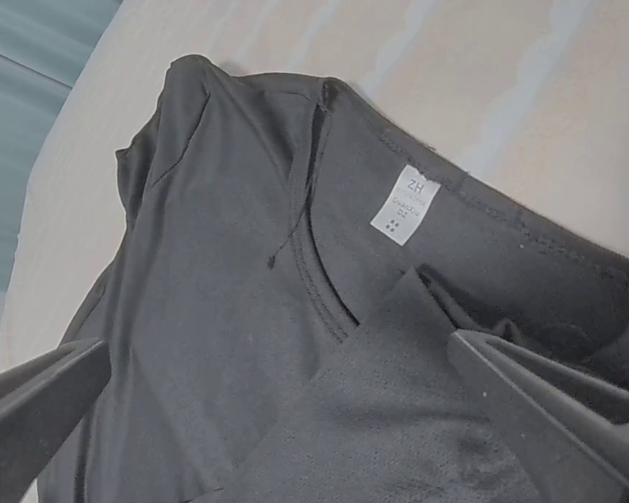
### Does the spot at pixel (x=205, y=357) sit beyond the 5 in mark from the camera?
yes

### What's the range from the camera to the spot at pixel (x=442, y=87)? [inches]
6.3 in

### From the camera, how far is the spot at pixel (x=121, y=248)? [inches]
13.1 in

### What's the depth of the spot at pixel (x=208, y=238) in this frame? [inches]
9.7 in

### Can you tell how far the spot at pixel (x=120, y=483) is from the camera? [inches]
10.1 in

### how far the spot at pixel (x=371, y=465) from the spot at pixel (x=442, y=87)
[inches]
6.3 in

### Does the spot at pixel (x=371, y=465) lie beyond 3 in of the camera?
yes

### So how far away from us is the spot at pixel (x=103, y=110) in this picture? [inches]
23.0 in

